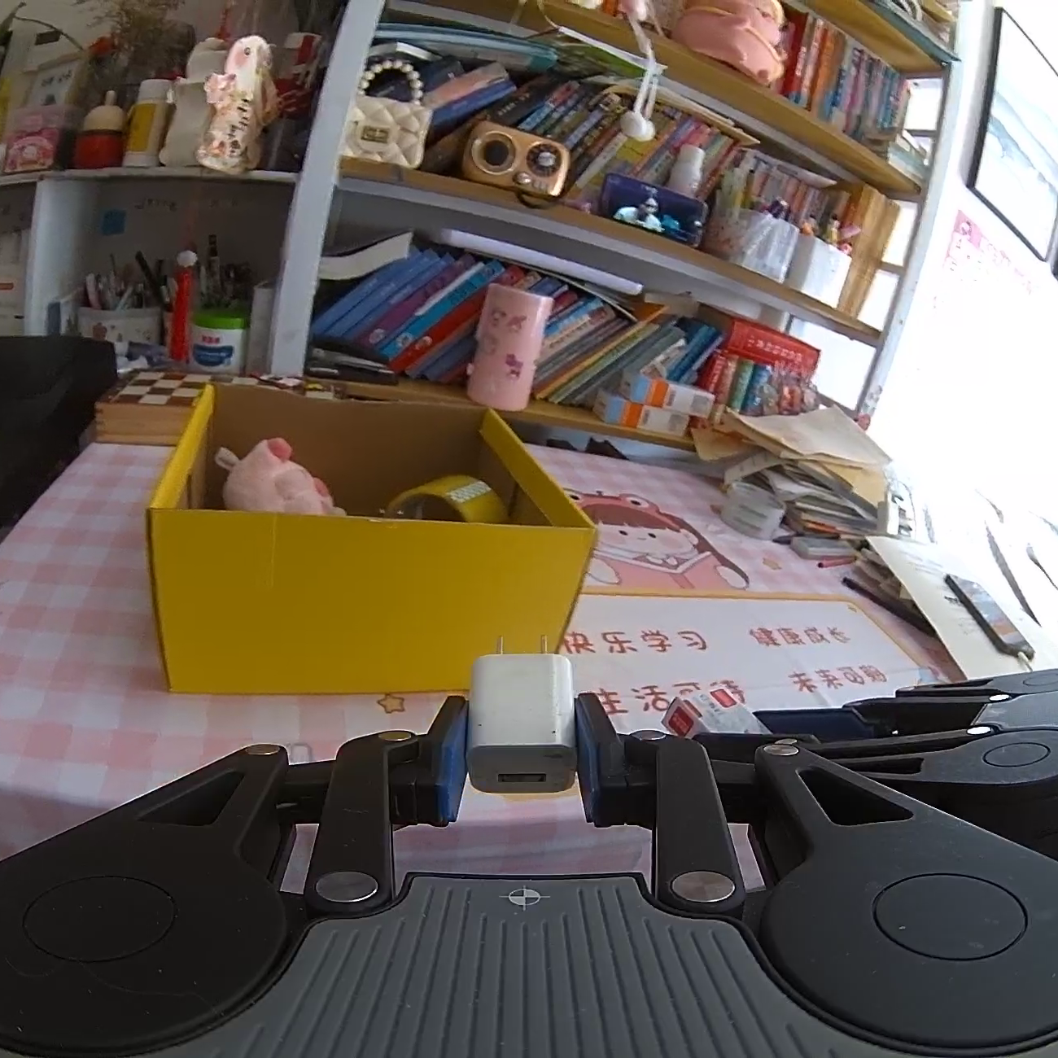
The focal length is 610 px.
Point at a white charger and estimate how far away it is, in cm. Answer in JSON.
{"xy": [522, 716], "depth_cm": 12.3}
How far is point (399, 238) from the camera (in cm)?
67.4
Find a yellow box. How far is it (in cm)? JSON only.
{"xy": [371, 604], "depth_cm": 30.3}
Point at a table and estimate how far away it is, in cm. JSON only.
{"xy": [38, 651], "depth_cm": 27.4}
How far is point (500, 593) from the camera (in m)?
0.328
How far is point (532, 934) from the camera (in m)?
0.053
